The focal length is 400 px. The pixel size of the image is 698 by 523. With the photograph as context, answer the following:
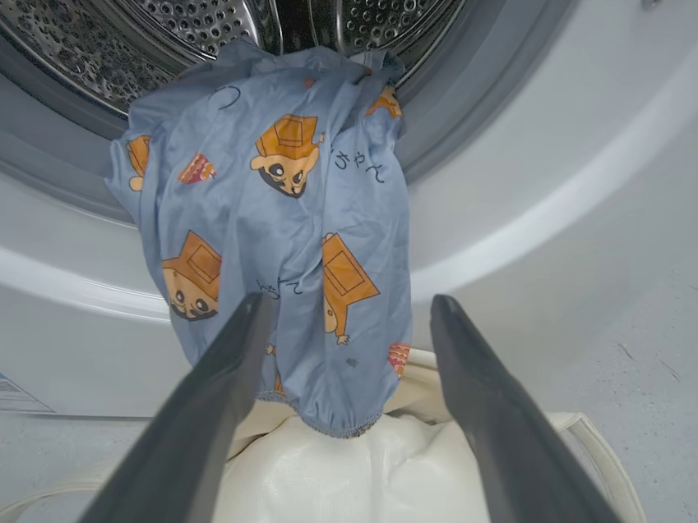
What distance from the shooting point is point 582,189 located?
20.6 centimetres

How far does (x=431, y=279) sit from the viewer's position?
26.7cm

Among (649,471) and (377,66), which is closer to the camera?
(377,66)

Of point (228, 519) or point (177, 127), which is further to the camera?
point (228, 519)

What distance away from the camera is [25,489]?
16.12 inches

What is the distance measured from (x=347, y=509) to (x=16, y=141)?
12.99 inches

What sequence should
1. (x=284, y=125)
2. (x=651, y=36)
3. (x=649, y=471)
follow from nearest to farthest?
(x=651, y=36), (x=284, y=125), (x=649, y=471)

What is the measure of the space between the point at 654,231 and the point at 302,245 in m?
0.199

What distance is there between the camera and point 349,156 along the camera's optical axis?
0.206 meters

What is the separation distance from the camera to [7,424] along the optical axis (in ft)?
1.483

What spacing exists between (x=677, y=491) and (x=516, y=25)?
561mm

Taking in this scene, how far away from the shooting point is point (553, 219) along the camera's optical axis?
0.721ft

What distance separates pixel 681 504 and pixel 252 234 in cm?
56.7

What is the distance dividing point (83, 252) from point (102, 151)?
70 mm

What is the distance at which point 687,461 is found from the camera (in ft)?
1.508

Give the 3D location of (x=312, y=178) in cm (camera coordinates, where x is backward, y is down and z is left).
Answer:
(-20.6, -4.3, 1.8)

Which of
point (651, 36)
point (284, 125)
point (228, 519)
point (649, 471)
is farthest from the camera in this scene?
point (649, 471)

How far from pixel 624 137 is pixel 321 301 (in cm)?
17.3

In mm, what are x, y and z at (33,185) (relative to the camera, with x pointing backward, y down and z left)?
(-226, -43, 178)

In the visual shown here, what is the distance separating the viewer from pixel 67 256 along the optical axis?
0.269 metres

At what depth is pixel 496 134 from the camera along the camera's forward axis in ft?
0.639

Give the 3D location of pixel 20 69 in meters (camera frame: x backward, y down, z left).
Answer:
(-0.231, -0.113, 0.193)

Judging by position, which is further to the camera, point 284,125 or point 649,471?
point 649,471
